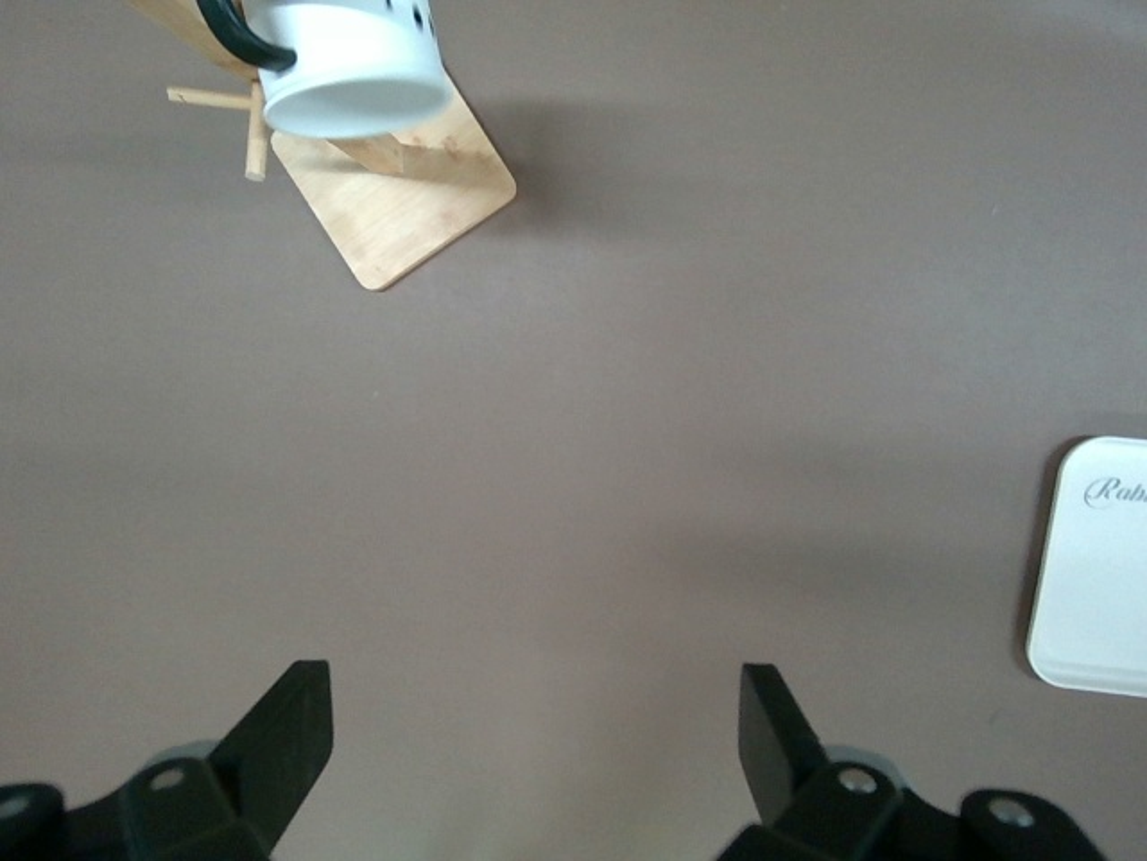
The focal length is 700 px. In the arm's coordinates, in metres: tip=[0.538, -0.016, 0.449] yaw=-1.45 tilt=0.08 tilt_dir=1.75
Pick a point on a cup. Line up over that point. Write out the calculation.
Cup: pixel (348, 67)
Spot straight below the gripper: (609, 460)
Gap right in the image ≈ -0.093 m
Gap up in the image ≈ 0.207 m
Image right, in the arm's axes = (cos(yaw), sin(yaw)) = (cos(-1.45), sin(-1.45)) = (0.121, -0.993)
Image up, in the arm's axes = (-sin(yaw), cos(yaw)) = (0.993, 0.121)
Move = gap right × image right + gap up × image up = -0.093 × (0.121, -0.993) + 0.207 × (0.993, 0.121) = (0.194, 0.117) m
New position = tip + move = (0.538, -0.016) + (0.194, 0.117) = (0.732, 0.101) m
Distance to move = √(0.194² + 0.117²) = 0.227 m
Lined up to begin with (within 0.02 m)? 0.227 ≥ 0.02, so no
